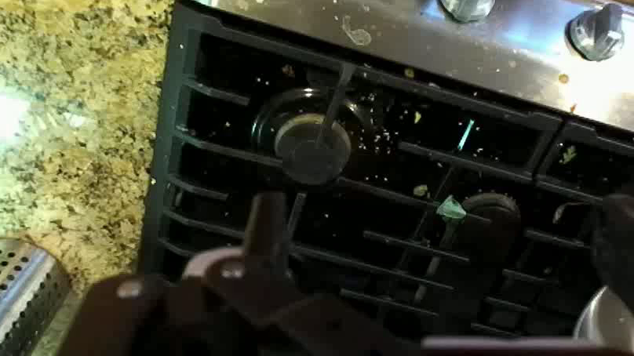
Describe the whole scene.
A gas stove with black grates and a stainless steel control panel is seen from above, next to a speckled tan and yellow countertop. Small bits of food or debris are scattered over the stove, and a perforated metal container sits at the left edge. Dark, blurry shapes fill much of the bottom of the view.
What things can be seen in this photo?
A gas stove with black grates, burners and knobs, a speckled stone counter, a perforated metal container, scattered food bits, and dark blurry shapes in the foreground.
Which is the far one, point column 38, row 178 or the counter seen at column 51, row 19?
That's point column 38, row 178.
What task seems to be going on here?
It may be cleaning the stove, since bits of debris are scattered over it, but the photo doesn't clearly show the action.
